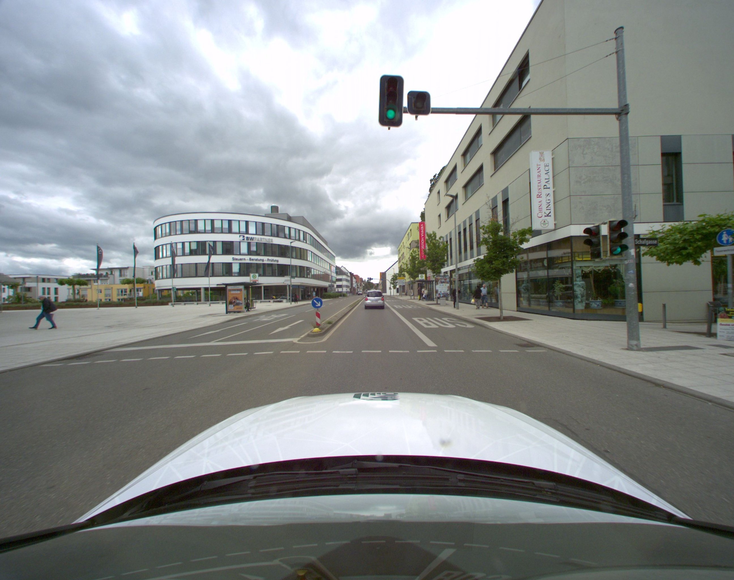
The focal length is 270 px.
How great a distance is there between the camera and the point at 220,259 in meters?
46.5

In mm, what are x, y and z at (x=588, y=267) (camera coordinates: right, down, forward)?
(9805, -939, 12429)

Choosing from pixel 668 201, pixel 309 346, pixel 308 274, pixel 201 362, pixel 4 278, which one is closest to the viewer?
pixel 201 362

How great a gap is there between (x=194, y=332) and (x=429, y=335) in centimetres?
1077

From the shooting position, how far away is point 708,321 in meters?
7.66

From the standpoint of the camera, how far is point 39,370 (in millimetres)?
6612

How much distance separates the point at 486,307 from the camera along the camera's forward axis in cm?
1962

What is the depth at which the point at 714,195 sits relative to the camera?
11.9 meters

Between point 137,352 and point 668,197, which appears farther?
point 668,197

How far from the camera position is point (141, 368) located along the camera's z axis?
605cm

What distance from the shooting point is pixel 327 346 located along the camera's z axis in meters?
7.54

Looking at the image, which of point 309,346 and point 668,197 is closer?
point 309,346

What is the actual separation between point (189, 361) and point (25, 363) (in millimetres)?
4891

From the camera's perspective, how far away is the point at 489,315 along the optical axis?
1456 cm

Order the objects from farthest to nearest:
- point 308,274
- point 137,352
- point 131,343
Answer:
point 308,274 → point 131,343 → point 137,352

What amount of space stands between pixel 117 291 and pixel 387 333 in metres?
102

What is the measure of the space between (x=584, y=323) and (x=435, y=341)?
6545 mm

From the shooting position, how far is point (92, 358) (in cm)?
762

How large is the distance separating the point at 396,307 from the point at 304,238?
128ft

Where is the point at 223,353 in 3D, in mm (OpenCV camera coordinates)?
(-3856, 1672, 7118)

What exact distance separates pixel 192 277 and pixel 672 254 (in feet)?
180

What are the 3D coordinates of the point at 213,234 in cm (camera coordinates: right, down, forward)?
(-2683, -894, 4643)
